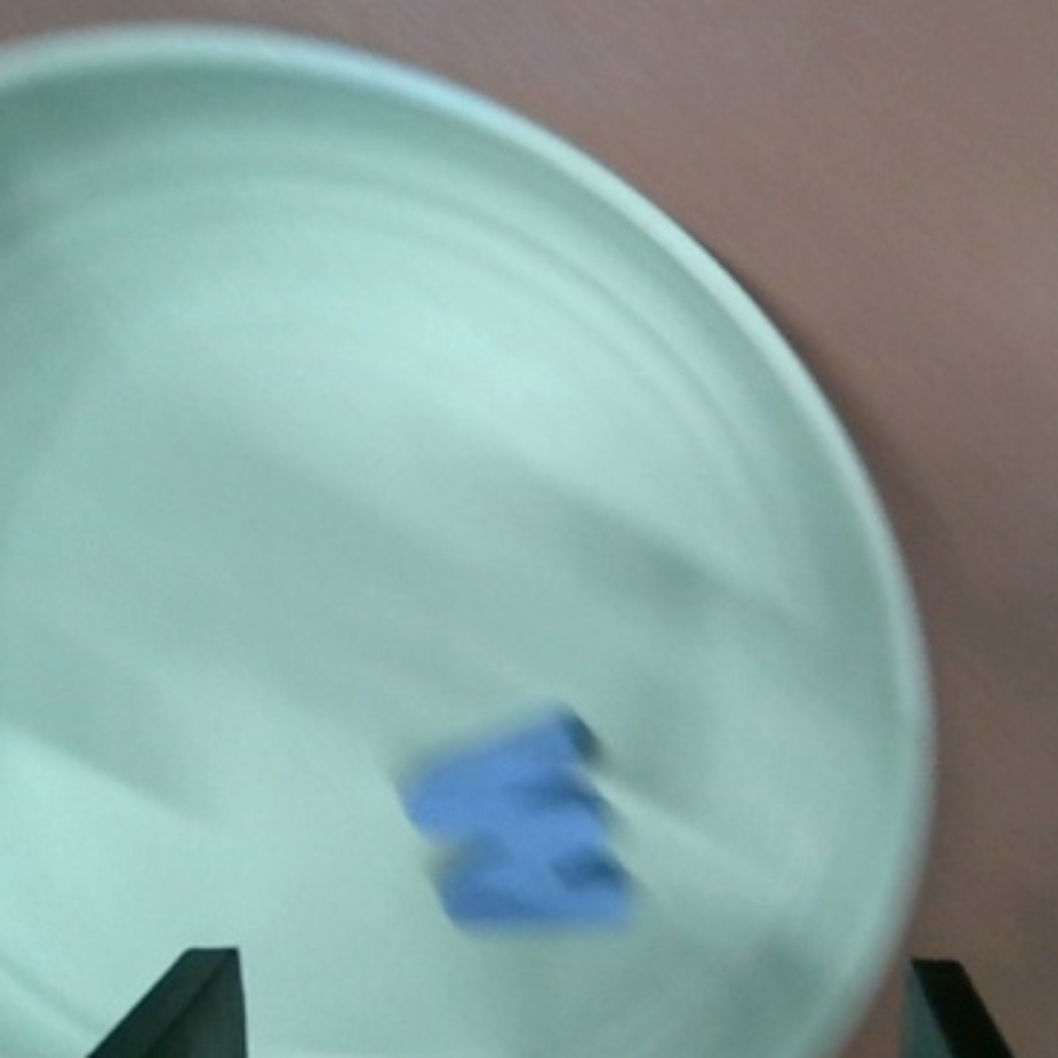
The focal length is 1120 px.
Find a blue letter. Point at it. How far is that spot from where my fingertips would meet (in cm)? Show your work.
Where the fingertips would meet: pixel (576, 1014), depth ~ 16.4 cm
Blue letter: pixel (523, 825), depth ~ 18.8 cm
Forward = object depth - fingertip depth = 18.8 - 16.4 = 2.4 cm
Right of the fingertips ~ -1.0 cm
Down from the fingertips ~ -2.3 cm
Distance = sqrt(forward**2 + right**2 + down**2) = sqrt(2.4**2 + (-1.0)**2 + (-2.3)**2) = 3.5 cm
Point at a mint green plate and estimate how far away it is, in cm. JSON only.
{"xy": [61, 410], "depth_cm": 17.9}
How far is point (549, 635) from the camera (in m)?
0.18
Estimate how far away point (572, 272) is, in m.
0.16
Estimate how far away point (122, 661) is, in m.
0.19
